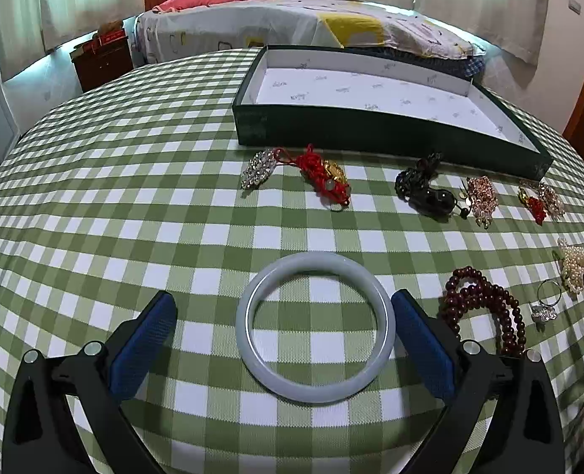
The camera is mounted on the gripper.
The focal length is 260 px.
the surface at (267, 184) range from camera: 16 centimeters
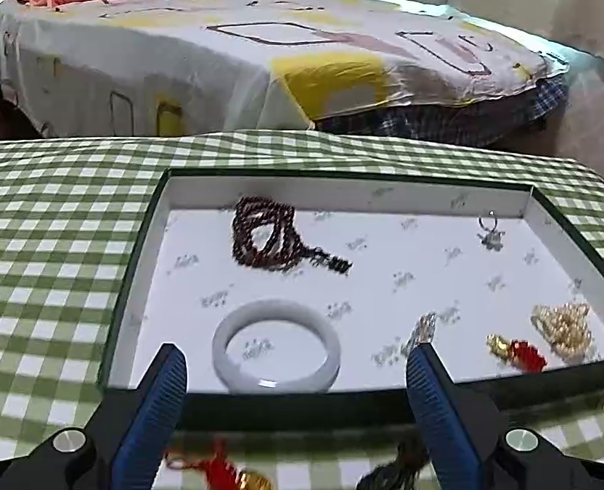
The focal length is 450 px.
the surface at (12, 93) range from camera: 142 centimeters
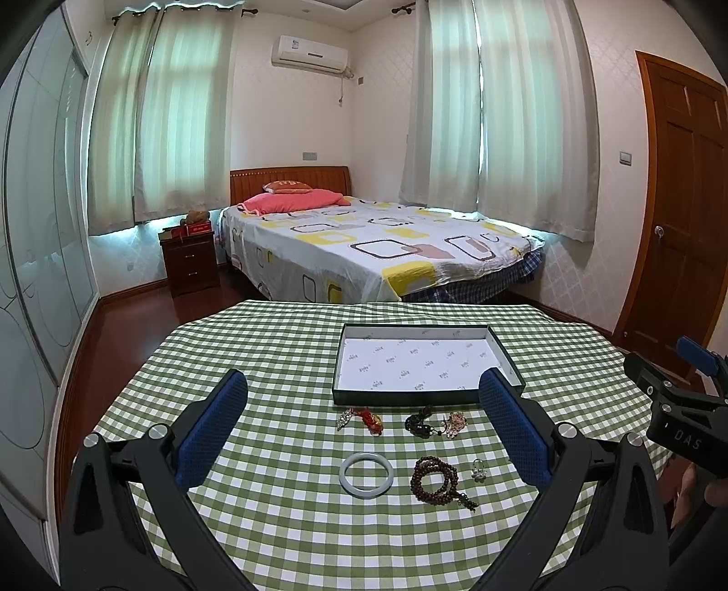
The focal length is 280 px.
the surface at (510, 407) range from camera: 8 centimeters
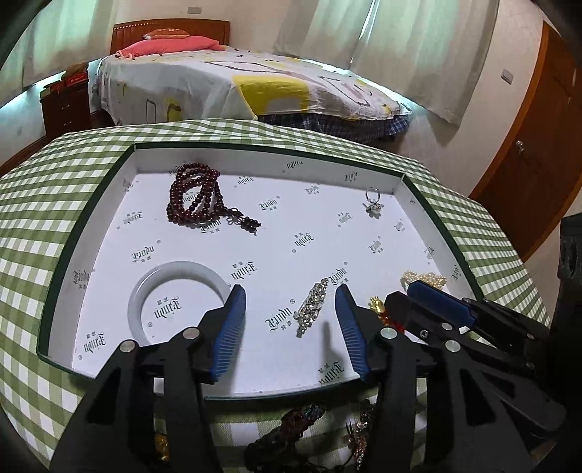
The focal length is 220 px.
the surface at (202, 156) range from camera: 21 centimeters
